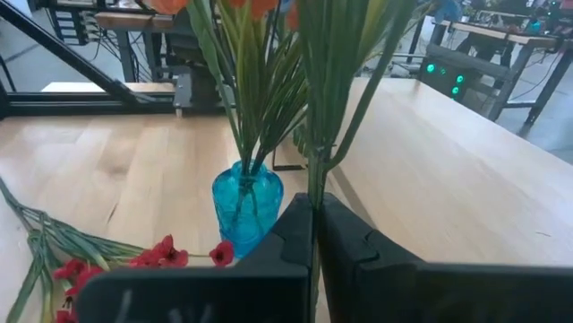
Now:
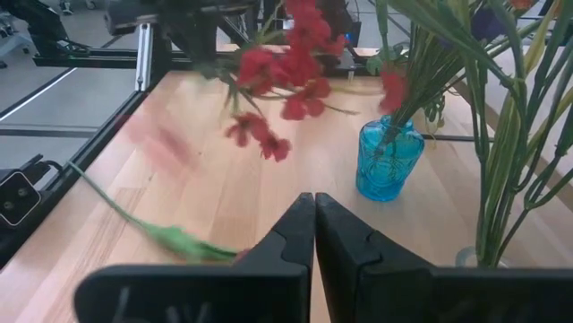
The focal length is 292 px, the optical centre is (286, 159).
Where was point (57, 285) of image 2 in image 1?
out of view
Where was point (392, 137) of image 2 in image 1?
[249, 189]
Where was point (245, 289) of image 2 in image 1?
on the gripper
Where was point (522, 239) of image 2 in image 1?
hidden
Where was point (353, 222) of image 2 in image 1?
on the gripper
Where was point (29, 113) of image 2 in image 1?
out of view
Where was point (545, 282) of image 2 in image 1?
on the gripper
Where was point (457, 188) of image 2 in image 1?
hidden
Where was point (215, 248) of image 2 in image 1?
out of view
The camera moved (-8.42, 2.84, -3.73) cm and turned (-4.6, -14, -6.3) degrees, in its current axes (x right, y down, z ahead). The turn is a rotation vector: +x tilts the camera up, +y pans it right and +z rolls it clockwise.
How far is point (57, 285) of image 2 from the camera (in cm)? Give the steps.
Match in image 1: out of view, so can't triangulate
Depth by eye ≈ 25.5 cm
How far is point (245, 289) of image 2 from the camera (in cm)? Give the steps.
Match in image 1: it moves with the camera, so can't triangulate
Depth by eye ≈ 3.4 cm
